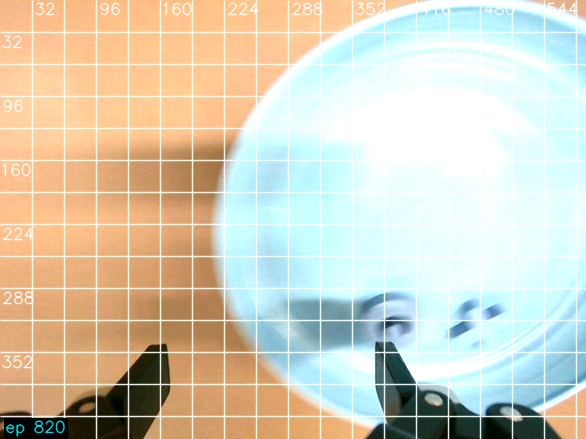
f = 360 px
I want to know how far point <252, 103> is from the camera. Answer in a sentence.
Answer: The depth of point <252, 103> is 0.168 m.
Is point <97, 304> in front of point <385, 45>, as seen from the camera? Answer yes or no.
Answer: no
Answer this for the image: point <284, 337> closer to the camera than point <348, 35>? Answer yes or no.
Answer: no
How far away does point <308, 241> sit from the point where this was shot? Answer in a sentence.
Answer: From the viewpoint of this photo, point <308, 241> is 0.179 m away.
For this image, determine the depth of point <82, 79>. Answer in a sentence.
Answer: The depth of point <82, 79> is 0.171 m.
